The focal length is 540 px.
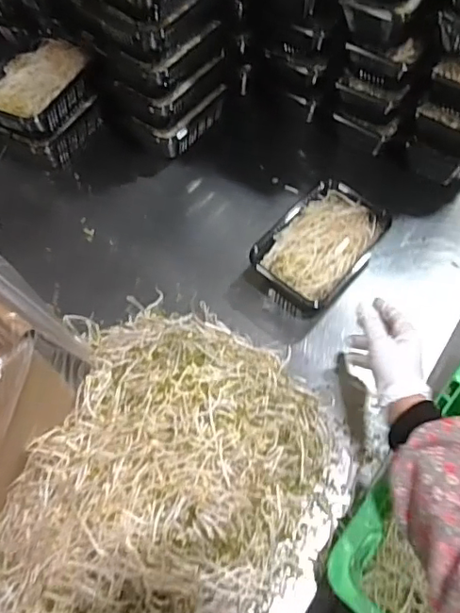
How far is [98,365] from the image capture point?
64.5cm

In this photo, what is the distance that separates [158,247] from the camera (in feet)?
2.616

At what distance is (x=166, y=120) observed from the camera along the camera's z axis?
0.793m

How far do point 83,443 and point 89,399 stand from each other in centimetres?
4.6

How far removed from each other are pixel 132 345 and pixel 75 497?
174 mm

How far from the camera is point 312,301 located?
0.675 metres

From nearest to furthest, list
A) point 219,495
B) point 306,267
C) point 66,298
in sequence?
point 219,495
point 306,267
point 66,298

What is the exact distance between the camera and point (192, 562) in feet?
1.866

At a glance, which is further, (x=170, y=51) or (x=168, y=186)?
(x=168, y=186)

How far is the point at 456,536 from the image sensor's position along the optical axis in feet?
1.330

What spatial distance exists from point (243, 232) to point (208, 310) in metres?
0.144

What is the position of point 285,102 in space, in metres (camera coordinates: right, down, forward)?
(0.093, -0.343, 0.873)

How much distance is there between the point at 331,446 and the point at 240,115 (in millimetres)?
573

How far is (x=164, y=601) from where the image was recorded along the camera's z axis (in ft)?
1.844

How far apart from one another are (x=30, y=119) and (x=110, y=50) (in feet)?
0.487

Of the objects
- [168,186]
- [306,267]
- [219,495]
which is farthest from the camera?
[168,186]

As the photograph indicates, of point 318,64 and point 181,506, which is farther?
point 318,64

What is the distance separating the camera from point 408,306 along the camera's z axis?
0.723 m

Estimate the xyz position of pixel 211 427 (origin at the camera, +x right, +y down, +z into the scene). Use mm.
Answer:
(-17, 123, 571)

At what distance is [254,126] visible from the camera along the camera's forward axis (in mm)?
912

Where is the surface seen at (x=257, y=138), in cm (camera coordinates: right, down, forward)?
(4.9, -29.5, 91.9)

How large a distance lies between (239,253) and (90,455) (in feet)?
1.101
